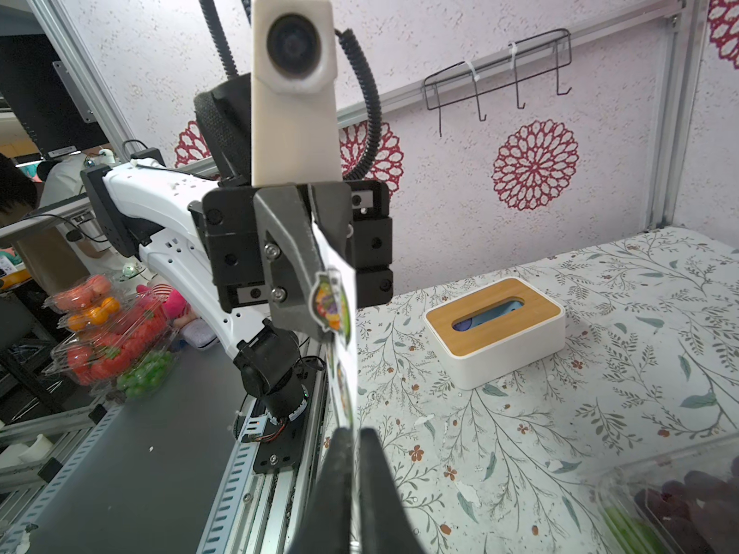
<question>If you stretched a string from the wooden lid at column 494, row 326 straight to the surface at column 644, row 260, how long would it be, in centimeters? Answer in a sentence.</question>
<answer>In the real scene, the wooden lid at column 494, row 326 and the surface at column 644, row 260 are separated by 34.8 cm, point to point.</answer>
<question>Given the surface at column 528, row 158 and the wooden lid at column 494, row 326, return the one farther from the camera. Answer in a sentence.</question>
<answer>When the surface at column 528, row 158 and the wooden lid at column 494, row 326 are compared by camera distance, the farther is the surface at column 528, row 158.</answer>
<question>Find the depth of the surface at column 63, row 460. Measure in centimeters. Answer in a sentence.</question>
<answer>The camera sees the surface at column 63, row 460 at a depth of 57.1 cm.</answer>
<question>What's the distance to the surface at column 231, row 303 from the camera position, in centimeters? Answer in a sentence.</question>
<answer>The surface at column 231, row 303 is at a depth of 16.5 cm.</answer>
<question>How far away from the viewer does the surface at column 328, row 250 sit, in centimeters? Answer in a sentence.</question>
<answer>From the lens, the surface at column 328, row 250 is about 11.0 cm away.</answer>
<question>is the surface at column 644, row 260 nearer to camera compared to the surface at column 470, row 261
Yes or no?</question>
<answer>yes</answer>
